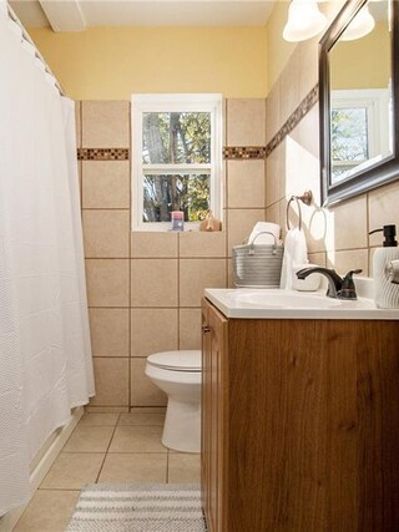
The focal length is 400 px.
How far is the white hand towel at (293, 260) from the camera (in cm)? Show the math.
Opposite edges: (296, 227), (290, 289)
True span: about 27.2 cm
Span in pixels = sqrt((296 - 290)^2 + (289 - 227)^2) = 62 px
Distance = focal length * true span / span in pixels = 400 * 27.2 / 62 = 175.5 cm
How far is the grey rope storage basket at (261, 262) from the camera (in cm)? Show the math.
Opposite edges: (261, 231), (261, 287)
True span: about 27.5 cm
Span in pixels = 287 - 231 = 56 px
Distance = focal length * true span / span in pixels = 400 * 27.5 / 56 = 196.4 cm
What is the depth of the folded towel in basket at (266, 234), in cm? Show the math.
Opposite edges: (247, 239), (281, 239)
True span: about 17.6 cm
Span in pixels = 281 - 247 = 34 px
Distance = focal length * true span / span in pixels = 400 * 17.6 / 34 = 207.1 cm
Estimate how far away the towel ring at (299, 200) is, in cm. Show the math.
Opposite edges: (305, 191), (287, 229)
True span: about 19.2 cm
Span in pixels = sqrt((305 - 287)^2 + (229 - 191)^2) = 42 px
Distance = focal length * true span / span in pixels = 400 * 19.2 / 42 = 182.9 cm
